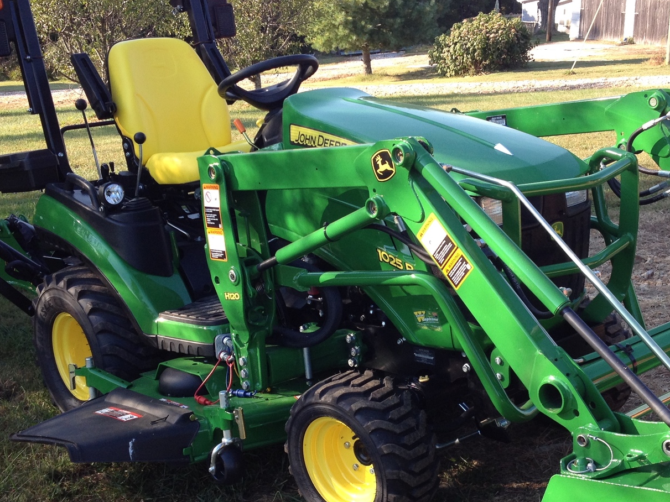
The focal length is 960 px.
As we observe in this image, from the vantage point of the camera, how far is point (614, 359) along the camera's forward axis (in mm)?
2616

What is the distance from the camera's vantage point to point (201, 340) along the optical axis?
3.97 m

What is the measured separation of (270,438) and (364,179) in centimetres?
114

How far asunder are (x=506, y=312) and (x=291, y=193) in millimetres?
1168

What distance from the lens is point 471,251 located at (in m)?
2.84

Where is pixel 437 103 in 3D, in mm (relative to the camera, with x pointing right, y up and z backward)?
(2022, 2894, -19093)

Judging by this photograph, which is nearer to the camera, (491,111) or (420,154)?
(420,154)

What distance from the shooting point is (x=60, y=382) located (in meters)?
4.72

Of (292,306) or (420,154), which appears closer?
(420,154)

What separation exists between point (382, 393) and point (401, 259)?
0.47 meters

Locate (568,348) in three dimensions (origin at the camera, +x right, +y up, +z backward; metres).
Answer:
(0.83, -0.35, -3.39)

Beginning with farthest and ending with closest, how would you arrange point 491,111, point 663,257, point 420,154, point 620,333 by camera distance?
point 663,257
point 491,111
point 620,333
point 420,154

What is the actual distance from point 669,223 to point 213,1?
4356 millimetres

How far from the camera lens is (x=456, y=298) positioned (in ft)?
10.2

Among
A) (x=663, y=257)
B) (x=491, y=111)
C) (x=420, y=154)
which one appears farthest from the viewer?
(x=663, y=257)

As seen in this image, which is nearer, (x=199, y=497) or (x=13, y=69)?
(x=199, y=497)

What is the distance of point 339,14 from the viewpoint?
106 feet

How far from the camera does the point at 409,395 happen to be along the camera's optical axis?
322 centimetres

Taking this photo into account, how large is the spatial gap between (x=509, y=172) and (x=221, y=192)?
1.08 metres

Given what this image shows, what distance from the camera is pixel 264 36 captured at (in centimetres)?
2806

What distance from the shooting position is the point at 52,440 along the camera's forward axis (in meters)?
3.60

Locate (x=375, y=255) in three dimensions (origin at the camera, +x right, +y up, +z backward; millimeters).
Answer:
(146, -15, -3418)

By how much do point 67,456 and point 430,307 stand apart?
1.91 m
